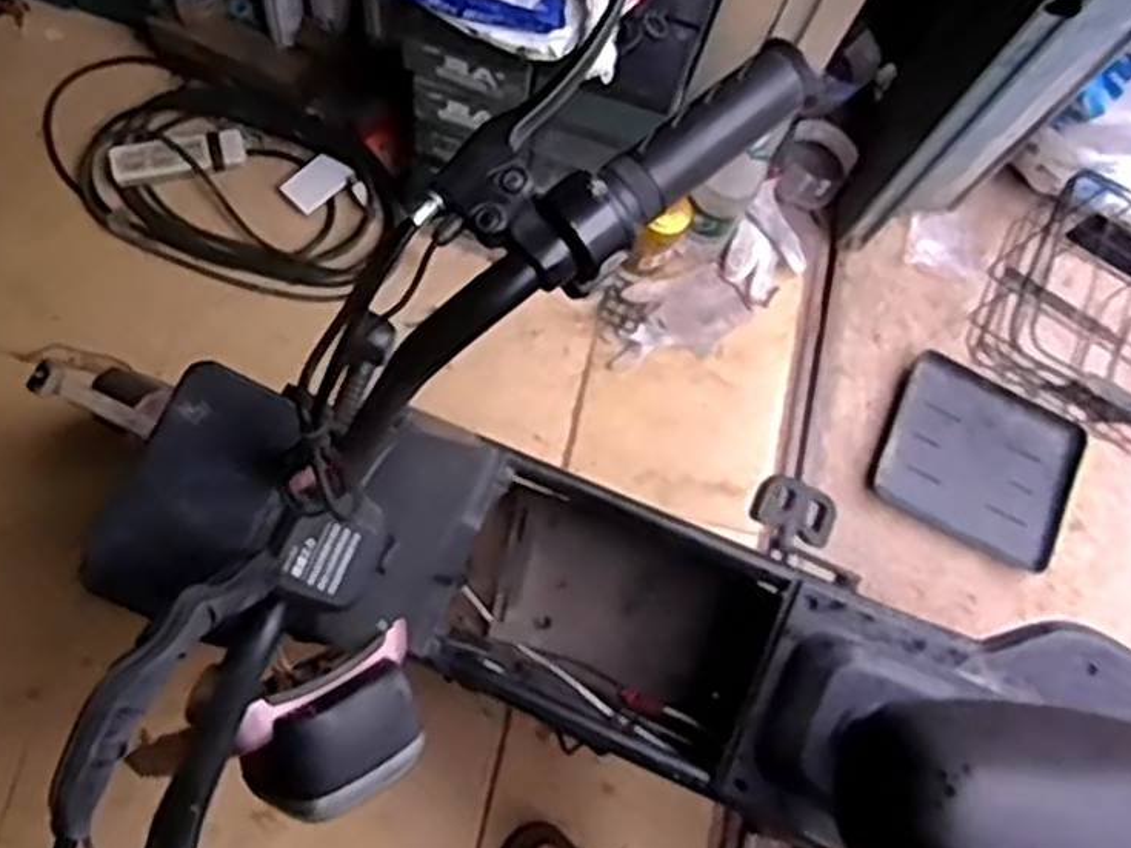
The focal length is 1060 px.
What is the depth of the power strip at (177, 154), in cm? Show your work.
Opposite edges: (106, 168), (249, 143)
Physical size: about 21.6 cm
Size in the image = sqrt((249 - 106)^2 + (168 - 143)^2) = 145 px
Depth = focal length * physical size / size in the image = 1060 * 21.6 / 145 = 157.9 cm
